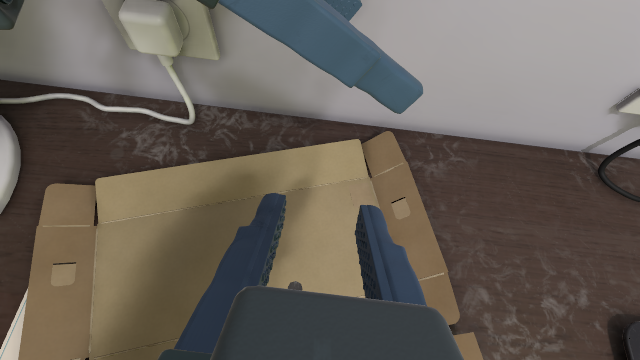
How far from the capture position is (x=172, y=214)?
0.323m

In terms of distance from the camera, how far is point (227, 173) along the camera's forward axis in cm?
33.7

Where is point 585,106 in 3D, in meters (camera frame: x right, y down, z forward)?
(0.266, -0.074, 0.330)

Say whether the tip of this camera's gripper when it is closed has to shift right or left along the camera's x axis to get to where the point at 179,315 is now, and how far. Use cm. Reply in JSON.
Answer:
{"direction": "left", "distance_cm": 12.3}

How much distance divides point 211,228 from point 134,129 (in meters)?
0.147

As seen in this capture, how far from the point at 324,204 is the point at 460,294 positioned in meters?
0.157

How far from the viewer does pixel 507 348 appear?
0.297 meters

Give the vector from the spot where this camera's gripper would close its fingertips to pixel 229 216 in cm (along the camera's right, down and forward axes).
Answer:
(-9.1, 1.9, 15.9)

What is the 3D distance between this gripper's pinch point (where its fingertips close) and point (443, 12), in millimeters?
192

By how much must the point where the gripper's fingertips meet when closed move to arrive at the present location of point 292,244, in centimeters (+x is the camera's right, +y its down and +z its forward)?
(-2.7, 4.5, 15.2)

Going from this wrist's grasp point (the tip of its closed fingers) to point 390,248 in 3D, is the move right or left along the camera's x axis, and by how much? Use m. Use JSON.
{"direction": "right", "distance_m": 0.026}

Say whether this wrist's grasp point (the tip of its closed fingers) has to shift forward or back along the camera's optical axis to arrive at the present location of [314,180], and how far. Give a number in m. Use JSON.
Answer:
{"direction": "forward", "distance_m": 0.181}

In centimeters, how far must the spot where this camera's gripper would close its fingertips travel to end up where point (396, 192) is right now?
18.5

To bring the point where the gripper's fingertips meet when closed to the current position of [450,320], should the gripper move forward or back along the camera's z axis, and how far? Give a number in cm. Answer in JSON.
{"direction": "forward", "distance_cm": 11.0}

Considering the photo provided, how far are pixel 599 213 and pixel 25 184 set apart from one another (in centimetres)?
60.1

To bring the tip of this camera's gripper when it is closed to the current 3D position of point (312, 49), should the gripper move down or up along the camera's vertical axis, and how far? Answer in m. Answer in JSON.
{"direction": "up", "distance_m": 0.065}

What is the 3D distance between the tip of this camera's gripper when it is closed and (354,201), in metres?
0.179

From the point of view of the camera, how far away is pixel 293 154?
35.0cm

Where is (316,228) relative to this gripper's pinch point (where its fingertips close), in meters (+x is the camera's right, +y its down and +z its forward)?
(-0.004, 0.031, 0.160)

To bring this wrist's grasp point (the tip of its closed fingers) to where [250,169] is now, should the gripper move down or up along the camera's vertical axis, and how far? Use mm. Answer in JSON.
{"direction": "up", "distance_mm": 28}
